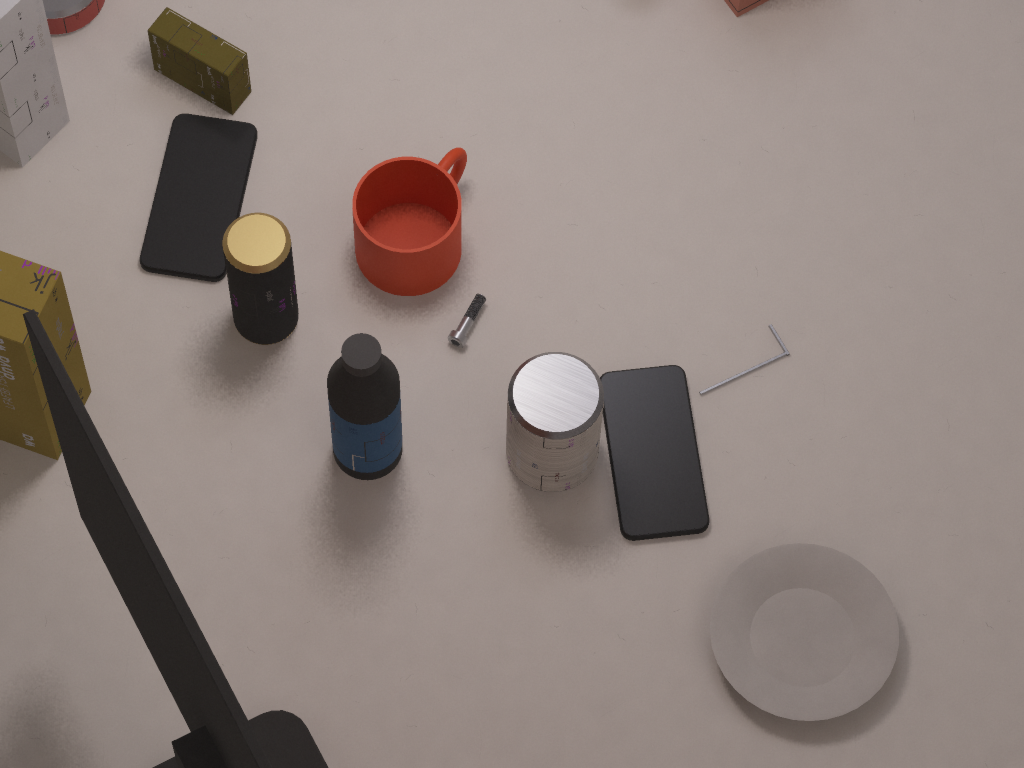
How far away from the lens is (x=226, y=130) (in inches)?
100.93

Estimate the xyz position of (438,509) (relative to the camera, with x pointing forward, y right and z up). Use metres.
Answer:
(2.428, -0.058, -0.099)

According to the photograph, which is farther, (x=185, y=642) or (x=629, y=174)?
(x=629, y=174)

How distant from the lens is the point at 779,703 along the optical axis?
2348 mm

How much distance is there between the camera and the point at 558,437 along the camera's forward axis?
2339 mm

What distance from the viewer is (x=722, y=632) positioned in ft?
7.781

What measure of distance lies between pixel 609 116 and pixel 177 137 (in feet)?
1.188

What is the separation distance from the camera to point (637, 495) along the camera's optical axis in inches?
95.55

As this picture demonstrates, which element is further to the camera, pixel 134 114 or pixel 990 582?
pixel 134 114

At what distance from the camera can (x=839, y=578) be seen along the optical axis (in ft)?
7.860

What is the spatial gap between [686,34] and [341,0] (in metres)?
0.296

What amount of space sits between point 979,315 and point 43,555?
2.556 feet

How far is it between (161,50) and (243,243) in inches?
10.26

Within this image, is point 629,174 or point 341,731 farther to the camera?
point 629,174

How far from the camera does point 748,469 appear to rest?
2447 mm

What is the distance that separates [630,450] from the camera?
244.4 centimetres

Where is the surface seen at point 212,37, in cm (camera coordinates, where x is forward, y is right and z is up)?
(253.7, -24.7, 28.6)
